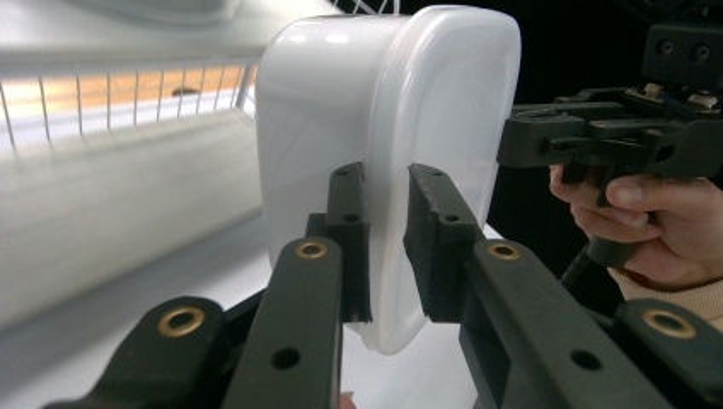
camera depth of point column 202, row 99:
18.5 inches
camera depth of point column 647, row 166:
6.6 inches
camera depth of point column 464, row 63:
5.8 inches
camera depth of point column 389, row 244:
4.7 inches
